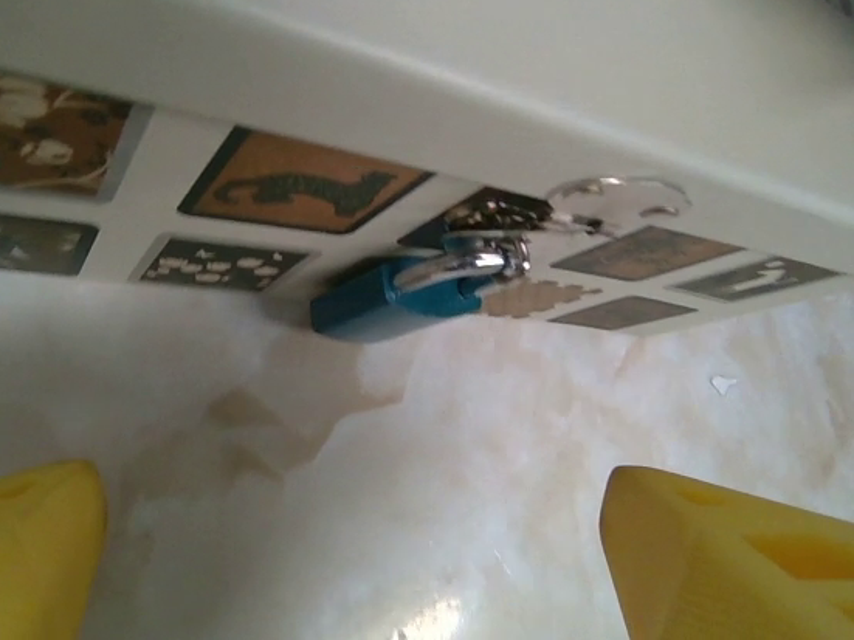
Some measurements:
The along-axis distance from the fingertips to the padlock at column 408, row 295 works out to 0.025 meters.
